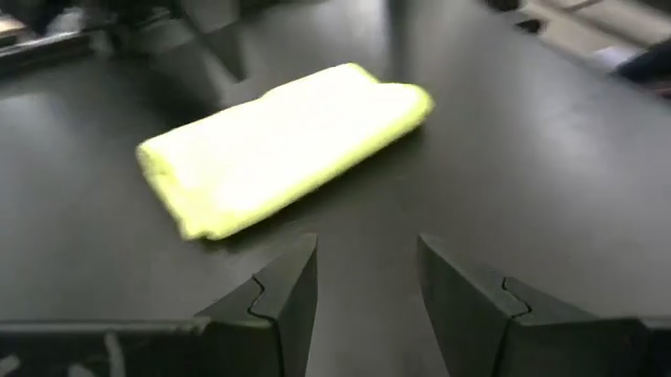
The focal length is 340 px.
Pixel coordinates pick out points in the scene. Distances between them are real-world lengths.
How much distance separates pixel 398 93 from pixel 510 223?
11.5 cm

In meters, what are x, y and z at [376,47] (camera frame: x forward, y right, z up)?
(0.338, 0.038, 0.144)

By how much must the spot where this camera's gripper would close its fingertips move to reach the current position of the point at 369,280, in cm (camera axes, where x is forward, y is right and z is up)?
(7.0, 0.6, -2.8)

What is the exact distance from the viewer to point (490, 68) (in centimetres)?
29.6

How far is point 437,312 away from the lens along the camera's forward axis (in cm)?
9.0

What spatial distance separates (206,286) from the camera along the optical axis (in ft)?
0.60

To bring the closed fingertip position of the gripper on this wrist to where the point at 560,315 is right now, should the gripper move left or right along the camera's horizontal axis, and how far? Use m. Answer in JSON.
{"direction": "right", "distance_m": 0.028}

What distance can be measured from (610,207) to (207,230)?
0.23 meters

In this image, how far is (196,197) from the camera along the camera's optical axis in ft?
0.66

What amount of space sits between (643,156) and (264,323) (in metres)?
0.27

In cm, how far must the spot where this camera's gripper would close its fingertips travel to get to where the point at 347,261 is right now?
8.1

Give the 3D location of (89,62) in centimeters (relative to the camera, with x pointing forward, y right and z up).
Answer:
(36.2, -26.9, 14.0)

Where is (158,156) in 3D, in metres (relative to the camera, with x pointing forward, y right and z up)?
(0.216, -0.115, 0.023)

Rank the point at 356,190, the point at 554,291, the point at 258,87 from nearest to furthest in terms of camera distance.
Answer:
the point at 554,291, the point at 356,190, the point at 258,87

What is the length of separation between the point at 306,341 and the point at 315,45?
32.9cm

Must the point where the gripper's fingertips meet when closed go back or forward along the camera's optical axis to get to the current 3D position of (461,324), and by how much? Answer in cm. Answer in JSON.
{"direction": "back", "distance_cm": 3.3}

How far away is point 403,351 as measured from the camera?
155 millimetres

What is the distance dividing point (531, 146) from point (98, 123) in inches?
13.67

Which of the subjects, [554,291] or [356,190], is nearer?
[554,291]

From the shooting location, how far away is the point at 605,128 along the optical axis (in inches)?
9.35

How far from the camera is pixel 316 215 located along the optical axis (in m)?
0.21

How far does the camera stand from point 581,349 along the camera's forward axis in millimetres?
44

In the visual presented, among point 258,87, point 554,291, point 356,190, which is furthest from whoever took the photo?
point 258,87

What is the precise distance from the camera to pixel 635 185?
0.671 ft

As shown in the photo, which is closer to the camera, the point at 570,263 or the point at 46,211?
the point at 570,263

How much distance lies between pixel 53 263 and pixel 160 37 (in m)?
0.16

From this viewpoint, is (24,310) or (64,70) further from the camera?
(64,70)
